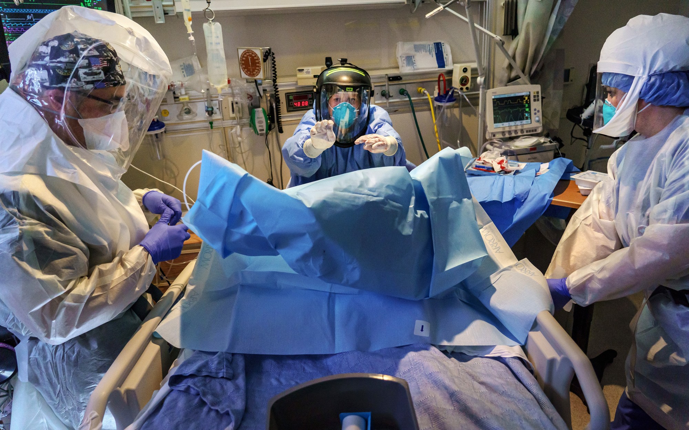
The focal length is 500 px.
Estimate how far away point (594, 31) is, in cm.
253.6
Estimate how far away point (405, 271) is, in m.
1.153
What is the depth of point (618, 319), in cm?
211.2
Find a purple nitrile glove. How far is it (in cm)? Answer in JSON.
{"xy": [164, 239], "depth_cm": 133.2}
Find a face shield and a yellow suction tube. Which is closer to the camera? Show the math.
Face shield: at (93, 82), depth ≈ 119.0 cm
Yellow suction tube: at (432, 113), depth ≈ 249.7 cm
Depths: 119.0 < 249.7
Closer to the camera: face shield
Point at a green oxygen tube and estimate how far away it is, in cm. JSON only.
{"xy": [415, 121], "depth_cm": 252.8}
